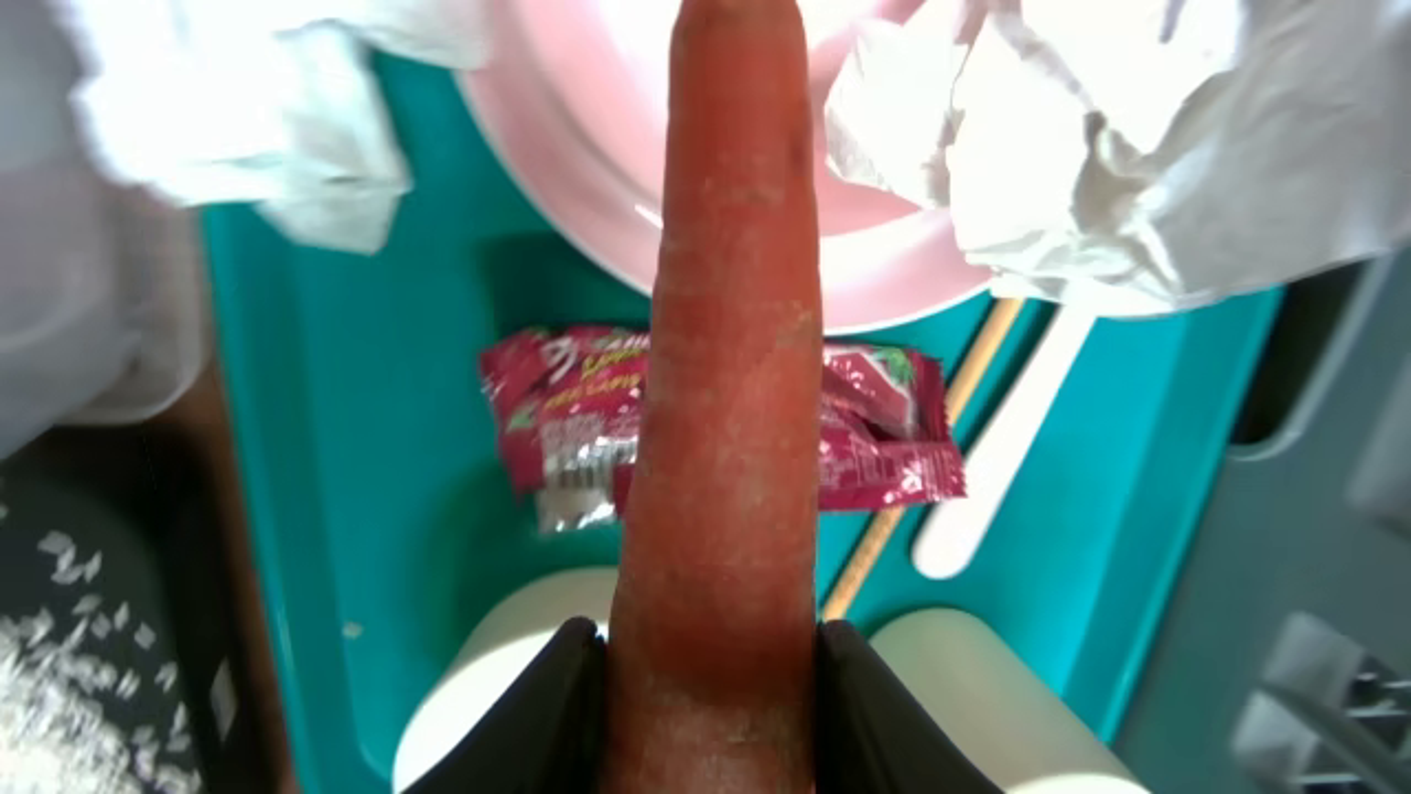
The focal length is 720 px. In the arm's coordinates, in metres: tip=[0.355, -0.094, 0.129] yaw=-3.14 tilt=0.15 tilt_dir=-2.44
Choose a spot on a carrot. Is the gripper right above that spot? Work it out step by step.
Carrot: pixel (713, 605)
Spot straight below the gripper: (700, 652)
Error right in the picture ≈ 0.000 m
Error up in the picture ≈ 0.015 m
Picture right, in the arm's axes = (cos(yaw), sin(yaw)) = (cos(-3.14), sin(-3.14)) = (-1.000, -0.002)
Picture up, in the arm's axes = (-sin(yaw), cos(yaw)) = (0.002, -1.000)
Move = error right × picture right + error up × picture up = 0.000 × (-1.000, -0.002) + 0.015 × (0.002, -1.000) = (0.000, -0.015) m
New position = tip + move = (0.355, -0.094) + (0.000, -0.015) = (0.355, -0.109) m
Distance to move = √(0.000² + (-0.015)²) = 0.015 m
Lined up (within 0.02 m)? 0.015 < 0.02, so yes
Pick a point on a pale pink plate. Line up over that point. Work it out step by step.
Pale pink plate: pixel (565, 98)
Spot straight below the gripper: (700, 652)
Error right in the picture ≈ -0.022 m
Error up in the picture ≈ 0.072 m
Picture right, in the arm's axes = (cos(yaw), sin(yaw)) = (cos(-3.14), sin(-3.14)) = (-1.000, -0.002)
Picture up, in the arm's axes = (-sin(yaw), cos(yaw)) = (0.002, -1.000)
Move = error right × picture right + error up × picture up = -0.022 × (-1.000, -0.002) + 0.072 × (0.002, -1.000) = (0.022, -0.072) m
New position = tip + move = (0.355, -0.094) + (0.022, -0.072) = (0.377, -0.166) m
Distance to move = √(0.022² + (-0.072)²) = 0.075 m
Already lined up (within 0.02 m)? 0.075 ≥ 0.02, so no
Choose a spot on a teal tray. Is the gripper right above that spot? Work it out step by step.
Teal tray: pixel (400, 543)
Spot straight below the gripper: (700, 652)
Error right in the picture ≈ -0.082 m
Error up in the picture ≈ -0.060 m (measured in the arm's xy plane; from this camera angle, the point appears above the landing spot)
Picture right, in the arm's axes = (cos(yaw), sin(yaw)) = (cos(-3.14), sin(-3.14)) = (-1.000, -0.002)
Picture up, in the arm's axes = (-sin(yaw), cos(yaw)) = (0.002, -1.000)
Move = error right × picture right + error up × picture up = -0.082 × (-1.000, -0.002) + (-0.060) × (0.002, -1.000) = (0.082, 0.060) m
New position = tip + move = (0.355, -0.094) + (0.082, 0.060) = (0.437, -0.034) m
Distance to move = √(0.082² + 0.060²) = 0.102 m
Lined up (within 0.02 m)? 0.102 ≥ 0.02, so no
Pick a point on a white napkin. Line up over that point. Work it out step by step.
White napkin: pixel (1154, 142)
Spot straight below the gripper: (700, 652)
Error right in the picture ≈ 0.090 m
Error up in the picture ≈ 0.064 m
Picture right, in the arm's axes = (cos(yaw), sin(yaw)) = (cos(-3.14), sin(-3.14)) = (-1.000, -0.002)
Picture up, in the arm's axes = (-sin(yaw), cos(yaw)) = (0.002, -1.000)
Move = error right × picture right + error up × picture up = 0.090 × (-1.000, -0.002) + 0.064 × (0.002, -1.000) = (-0.090, -0.064) m
New position = tip + move = (0.355, -0.094) + (-0.090, -0.064) = (0.265, -0.158) m
Distance to move = √((-0.090)² + (-0.064)²) = 0.110 m
Already lined up (within 0.02 m)? 0.110 ≥ 0.02, so no
